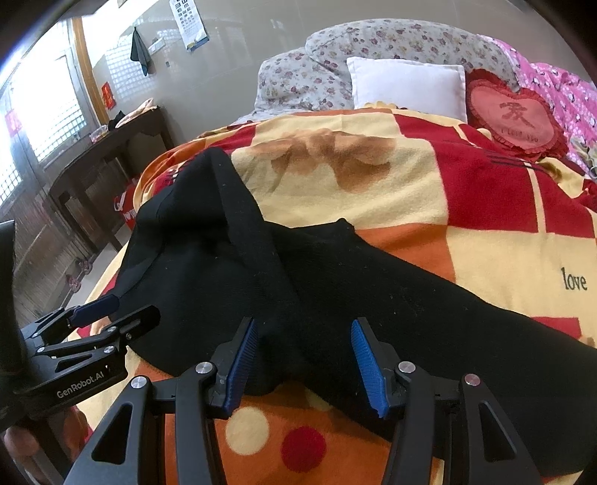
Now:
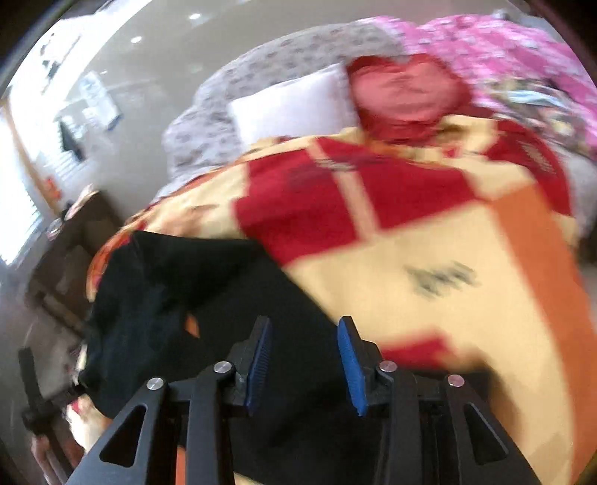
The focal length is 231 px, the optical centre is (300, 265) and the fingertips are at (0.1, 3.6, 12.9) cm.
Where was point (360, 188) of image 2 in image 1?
[537, 187]
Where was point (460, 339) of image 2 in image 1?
[585, 334]
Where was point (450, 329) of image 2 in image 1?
[582, 324]
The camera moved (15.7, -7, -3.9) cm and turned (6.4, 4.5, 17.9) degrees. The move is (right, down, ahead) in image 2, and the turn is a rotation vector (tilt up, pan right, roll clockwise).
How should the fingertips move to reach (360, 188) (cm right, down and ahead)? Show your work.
In image 1: (537, 187)
Lens distortion: too large to triangulate
Depth ~ 20.7 cm
Right of the camera ~ 5.8 cm
Down from the camera ~ -7.3 cm
Offset = (right, down, depth) - fingertips = (5.8, -7.3, 20.7) - (0.1, 3.6, 12.9) = (5.7, -10.9, 7.8) cm
Between the fingers? no
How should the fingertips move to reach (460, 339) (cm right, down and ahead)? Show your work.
In image 1: (585, 334)
Lens distortion: too large to triangulate
Depth ~ 13.5 cm
Right of the camera ~ 11.9 cm
Down from the camera ~ 5.6 cm
Offset = (right, down, depth) - fingertips = (11.9, 5.6, 13.5) - (0.1, 3.6, 12.9) = (11.8, 2.0, 0.6) cm
Between the fingers? no
